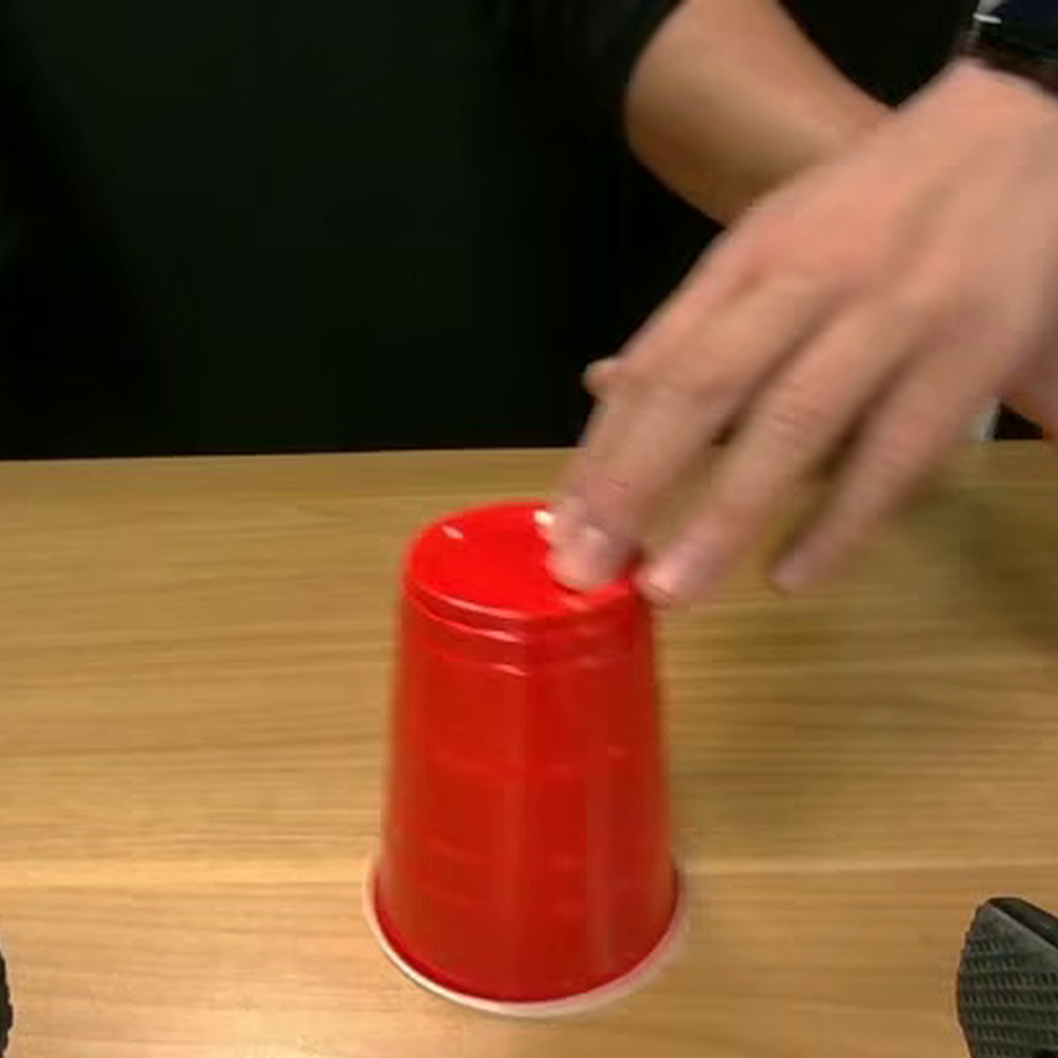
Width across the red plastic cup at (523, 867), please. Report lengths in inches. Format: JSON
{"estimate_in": 2.8}
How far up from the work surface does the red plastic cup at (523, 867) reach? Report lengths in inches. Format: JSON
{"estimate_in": 4.5}
